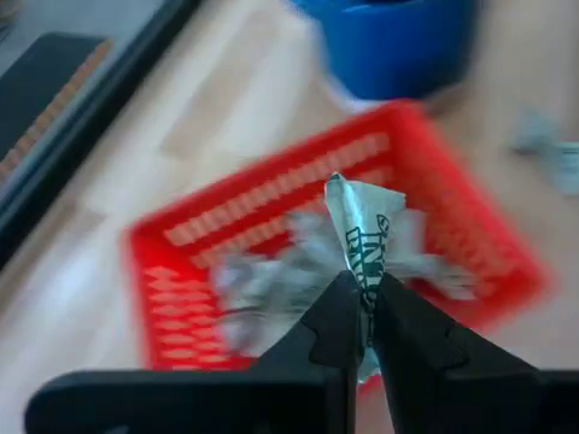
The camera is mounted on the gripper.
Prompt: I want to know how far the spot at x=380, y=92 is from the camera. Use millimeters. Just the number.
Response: 229

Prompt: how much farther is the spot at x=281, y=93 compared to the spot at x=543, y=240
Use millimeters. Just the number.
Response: 102

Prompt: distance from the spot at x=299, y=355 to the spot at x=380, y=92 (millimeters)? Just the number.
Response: 200

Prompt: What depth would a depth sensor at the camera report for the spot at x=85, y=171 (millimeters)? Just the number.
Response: 305

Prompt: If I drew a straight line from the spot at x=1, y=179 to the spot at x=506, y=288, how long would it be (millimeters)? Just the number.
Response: 1969

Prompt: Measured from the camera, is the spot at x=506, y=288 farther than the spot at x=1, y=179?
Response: no

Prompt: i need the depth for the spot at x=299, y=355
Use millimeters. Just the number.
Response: 62

